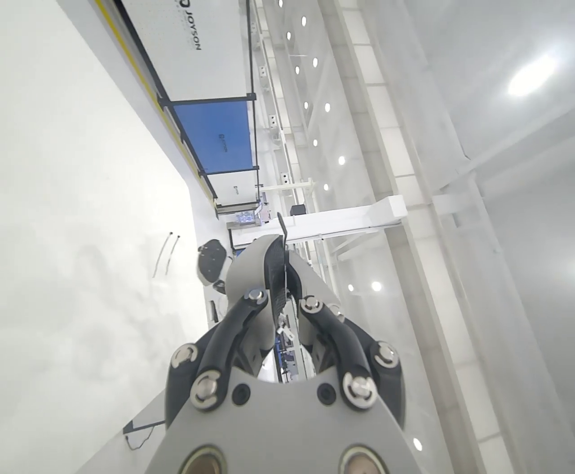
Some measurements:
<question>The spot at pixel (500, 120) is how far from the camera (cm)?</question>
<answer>About 201.8 cm.</answer>
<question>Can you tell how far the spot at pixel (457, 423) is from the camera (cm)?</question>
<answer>About 266.4 cm.</answer>
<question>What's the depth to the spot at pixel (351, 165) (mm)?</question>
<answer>About 3802 mm.</answer>
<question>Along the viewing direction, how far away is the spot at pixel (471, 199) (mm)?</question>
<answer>About 2372 mm.</answer>
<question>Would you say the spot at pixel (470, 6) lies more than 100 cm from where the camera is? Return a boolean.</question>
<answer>True</answer>
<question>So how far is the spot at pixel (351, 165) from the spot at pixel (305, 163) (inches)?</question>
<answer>About 62.6 in.</answer>
